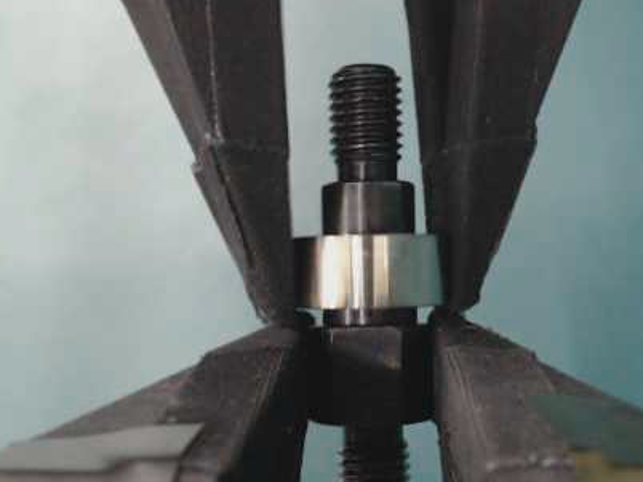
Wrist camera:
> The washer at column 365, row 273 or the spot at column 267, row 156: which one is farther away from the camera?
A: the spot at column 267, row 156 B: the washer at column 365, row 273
B: the washer at column 365, row 273
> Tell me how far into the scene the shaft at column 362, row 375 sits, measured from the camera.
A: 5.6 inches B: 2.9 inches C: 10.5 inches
A: 5.6 inches
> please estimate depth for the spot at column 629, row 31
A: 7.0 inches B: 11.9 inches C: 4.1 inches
B: 11.9 inches
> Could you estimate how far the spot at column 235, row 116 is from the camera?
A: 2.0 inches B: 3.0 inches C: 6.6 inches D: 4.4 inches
D: 4.4 inches
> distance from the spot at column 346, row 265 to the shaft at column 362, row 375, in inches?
0.6 inches
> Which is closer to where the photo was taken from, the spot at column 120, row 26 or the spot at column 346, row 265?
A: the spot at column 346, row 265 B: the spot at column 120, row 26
A: the spot at column 346, row 265
